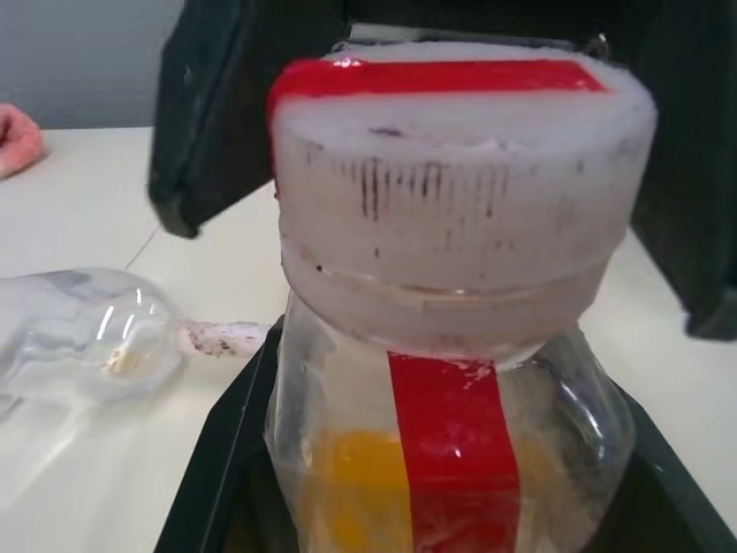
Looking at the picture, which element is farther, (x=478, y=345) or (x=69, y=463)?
(x=69, y=463)

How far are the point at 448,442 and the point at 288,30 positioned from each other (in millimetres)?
59

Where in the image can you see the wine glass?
(97, 343)

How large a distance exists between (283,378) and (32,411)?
24.1cm

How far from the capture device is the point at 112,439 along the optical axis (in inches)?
8.82

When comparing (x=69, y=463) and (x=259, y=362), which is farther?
(x=69, y=463)

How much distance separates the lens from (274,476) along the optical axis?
61 mm

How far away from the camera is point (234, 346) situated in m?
0.240

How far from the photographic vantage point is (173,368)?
9.60 inches

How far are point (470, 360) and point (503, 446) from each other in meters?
0.011

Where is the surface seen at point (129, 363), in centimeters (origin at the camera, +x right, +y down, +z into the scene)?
(-12.3, 4.7, 23.3)

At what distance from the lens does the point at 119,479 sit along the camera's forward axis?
212mm

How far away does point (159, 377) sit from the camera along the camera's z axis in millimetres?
239

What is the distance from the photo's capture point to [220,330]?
0.241 meters

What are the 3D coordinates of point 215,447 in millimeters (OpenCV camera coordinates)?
(-21, 23, 61)

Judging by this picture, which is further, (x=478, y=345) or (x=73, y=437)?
(x=73, y=437)

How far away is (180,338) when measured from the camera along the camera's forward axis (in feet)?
0.791
